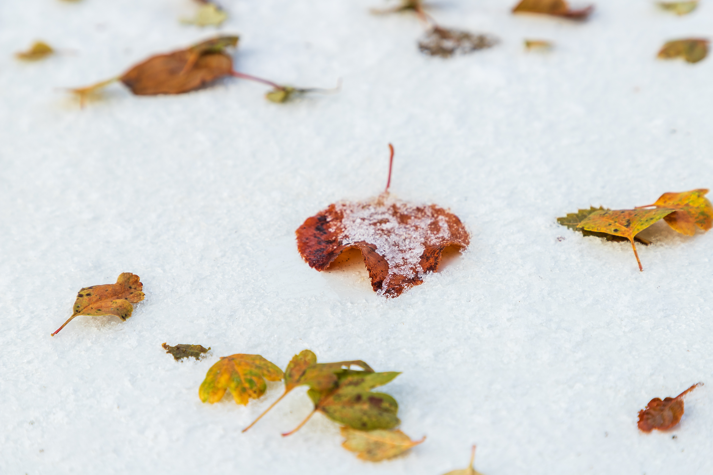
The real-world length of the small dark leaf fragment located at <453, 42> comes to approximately 0.031 m.
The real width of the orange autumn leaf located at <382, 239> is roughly 0.052 m.
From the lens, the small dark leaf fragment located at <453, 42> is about 0.338 m away.
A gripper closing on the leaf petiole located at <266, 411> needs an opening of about 0.001 m.
